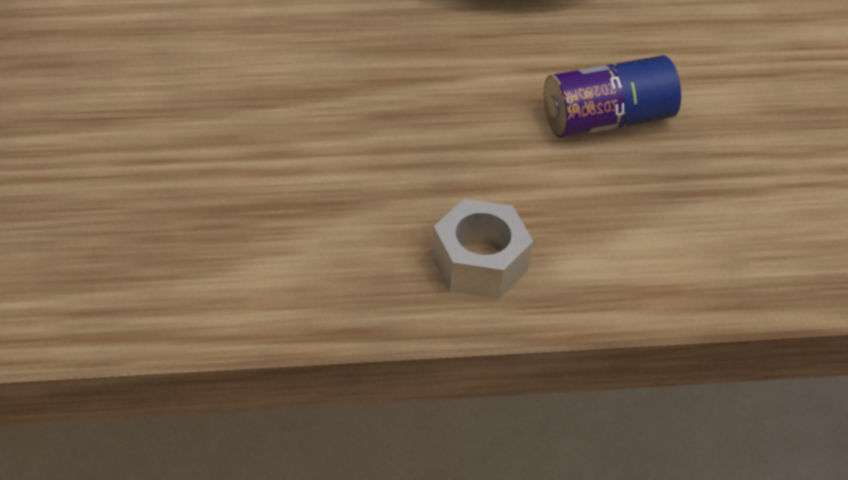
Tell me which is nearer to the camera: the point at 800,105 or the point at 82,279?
the point at 82,279

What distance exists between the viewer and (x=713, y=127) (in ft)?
2.12

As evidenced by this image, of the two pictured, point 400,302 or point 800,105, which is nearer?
point 400,302

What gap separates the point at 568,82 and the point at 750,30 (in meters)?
0.11

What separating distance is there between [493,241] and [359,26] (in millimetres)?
134

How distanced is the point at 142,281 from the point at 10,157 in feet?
0.28

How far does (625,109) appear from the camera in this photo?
2.048 ft

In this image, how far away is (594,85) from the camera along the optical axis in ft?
2.04

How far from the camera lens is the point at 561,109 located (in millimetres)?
622

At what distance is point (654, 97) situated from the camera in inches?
24.65

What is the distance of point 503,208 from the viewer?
584mm

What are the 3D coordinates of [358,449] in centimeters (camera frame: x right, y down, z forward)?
(-5.3, 16.9, 125.8)

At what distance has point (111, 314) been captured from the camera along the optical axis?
0.56 metres

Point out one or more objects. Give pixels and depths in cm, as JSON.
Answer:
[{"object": "nut", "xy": [486, 230], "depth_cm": 58.9}]

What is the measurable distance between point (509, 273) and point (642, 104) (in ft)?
0.34

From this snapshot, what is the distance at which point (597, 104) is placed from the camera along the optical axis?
0.62m

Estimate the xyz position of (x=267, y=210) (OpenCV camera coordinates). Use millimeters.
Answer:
(-60, -11, 599)
